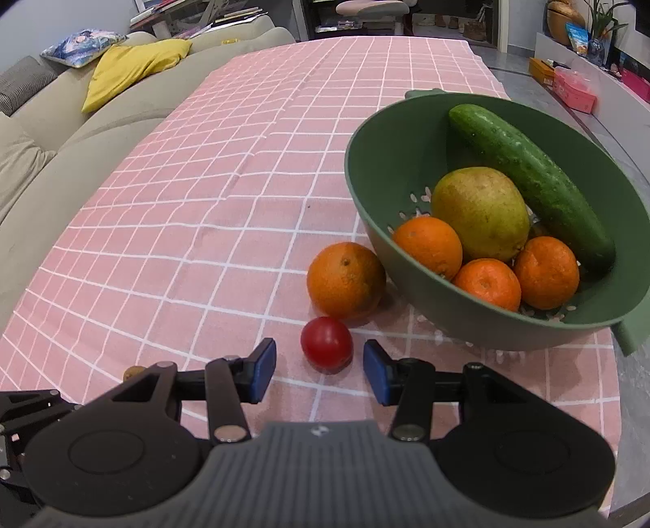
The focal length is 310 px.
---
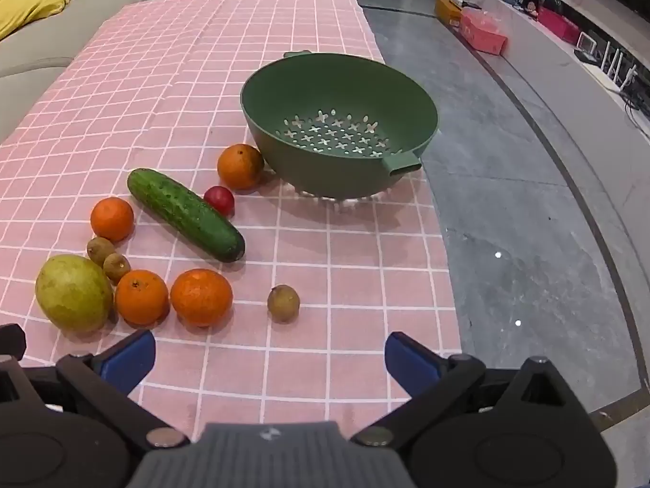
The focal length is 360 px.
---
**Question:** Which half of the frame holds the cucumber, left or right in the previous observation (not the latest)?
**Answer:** Right.

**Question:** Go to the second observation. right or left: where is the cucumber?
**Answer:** Left.

